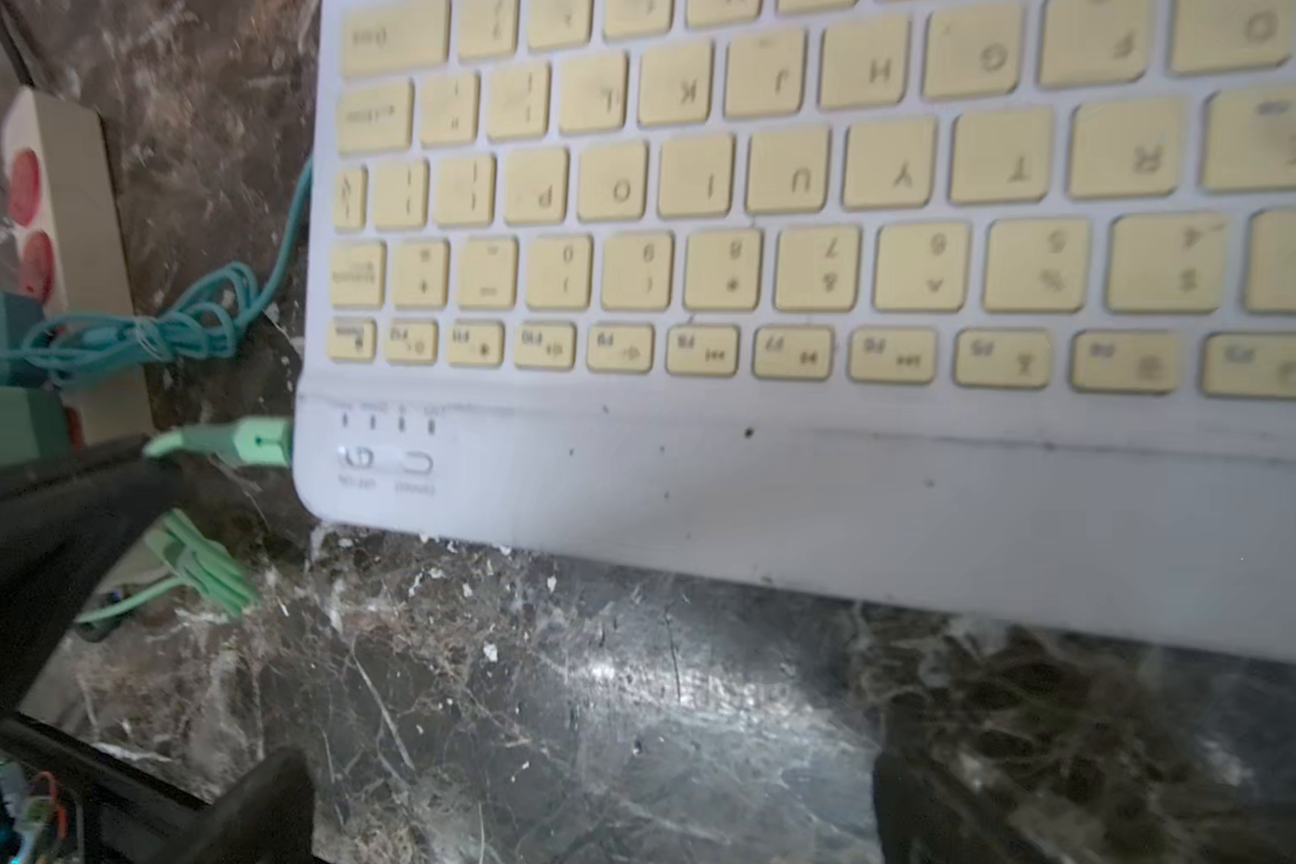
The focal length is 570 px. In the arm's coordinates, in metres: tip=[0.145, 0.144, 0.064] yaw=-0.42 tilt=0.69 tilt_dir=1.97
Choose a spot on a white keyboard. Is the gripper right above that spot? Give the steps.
White keyboard: at (1001, 200)
Spot straight below the gripper: (711, 659)
Error right in the image ~ 0.058 m
Error up in the image ~ 0.089 m
Image right, in the arm's axes = (cos(yaw), sin(yaw)) = (cos(-0.42), sin(-0.42)) = (0.913, -0.408)
Image up, in the arm's axes = (-sin(yaw), cos(yaw)) = (0.408, 0.913)
Move = error right * image right + error up * image up = 0.058 * (0.913, -0.408) + 0.089 * (0.408, 0.913) = (0.089, 0.058) m
New position = tip + move = (0.145, 0.144) + (0.089, 0.058) = (0.234, 0.202) m
Distance to move = sqrt(0.089**2 + 0.058**2) = 0.106 m
Lined up (within 0.02 m)? 0.106 >= 0.02, so no
